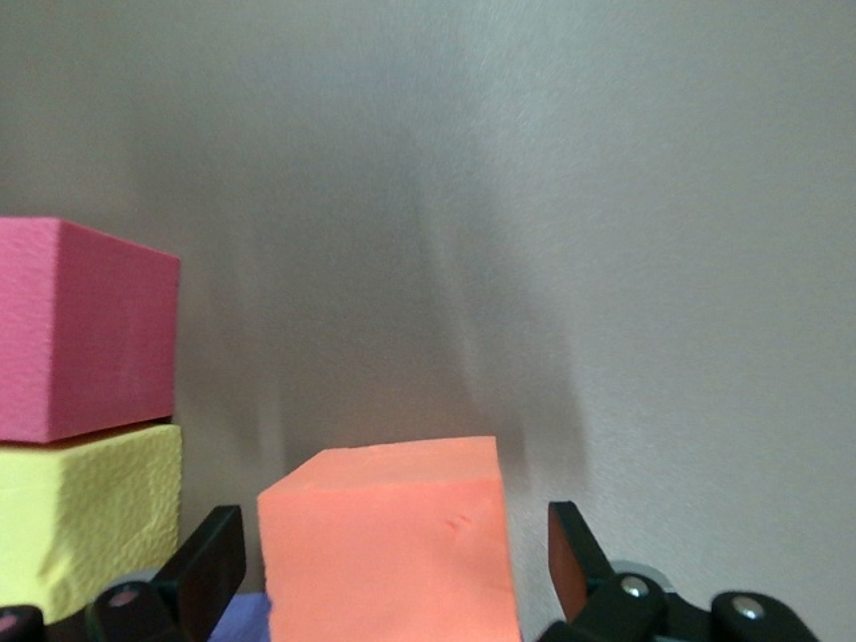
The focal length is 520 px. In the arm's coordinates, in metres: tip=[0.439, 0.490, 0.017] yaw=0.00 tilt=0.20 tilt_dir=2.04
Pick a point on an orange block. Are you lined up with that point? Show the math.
Orange block: pixel (388, 543)
Going straight down, the gripper lands at: (397, 511)
Error right in the picture ≈ 0.005 m
Error up in the picture ≈ 0.006 m (measured parallel to the ground, though from here the point appears below the landing spot)
Picture right, in the arm's axes = (cos(yaw), sin(yaw)) = (cos(0.00), sin(0.00)) = (1.000, 0.000)
Picture up, in the arm's axes = (-sin(yaw), cos(yaw)) = (0.000, 1.000)
Move = error right × picture right + error up × picture up = 0.005 × (1.000, 0.000) + 0.006 × (0.000, 1.000) = (0.005, 0.006) m
New position = tip + move = (0.439, 0.490) + (0.005, 0.006) = (0.444, 0.496) m
Distance to move = √(0.005² + 0.006²) = 0.008 m
Lined up (within 0.02 m)? 0.008 < 0.02, so yes
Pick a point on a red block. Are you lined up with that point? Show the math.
Red block: pixel (80, 328)
Going straight down, the gripper lands at: (397, 511)
Error right in the picture ≈ -0.086 m
Error up in the picture ≈ 0.058 m
Picture right, in the arm's axes = (cos(yaw), sin(yaw)) = (cos(0.00), sin(0.00)) = (1.000, 0.000)
Picture up, in the arm's axes = (-sin(yaw), cos(yaw)) = (0.000, 1.000)
Move = error right × picture right + error up × picture up = -0.086 × (1.000, 0.000) + 0.058 × (0.000, 1.000) = (-0.086, 0.058) m
New position = tip + move = (0.439, 0.490) + (-0.086, 0.058) = (0.353, 0.548) m
Distance to move = √((-0.086)² + 0.058²) = 0.104 m
Lined up (within 0.02 m)? 0.104 ≥ 0.02, so no
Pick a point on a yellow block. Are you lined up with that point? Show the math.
Yellow block: pixel (80, 515)
Going straight down, the gripper lands at: (397, 511)
Error right in the picture ≈ -0.086 m
Error up in the picture ≈ 0.005 m
Picture right, in the arm's axes = (cos(yaw), sin(yaw)) = (cos(0.00), sin(0.00)) = (1.000, 0.000)
Picture up, in the arm's axes = (-sin(yaw), cos(yaw)) = (0.000, 1.000)
Move = error right × picture right + error up × picture up = -0.086 × (1.000, 0.000) + 0.005 × (0.000, 1.000) = (-0.086, 0.005) m
New position = tip + move = (0.439, 0.490) + (-0.086, 0.005) = (0.353, 0.495) m
Distance to move = √((-0.086)² + 0.005²) = 0.086 m
Lined up (within 0.02 m)? 0.086 ≥ 0.02, so no
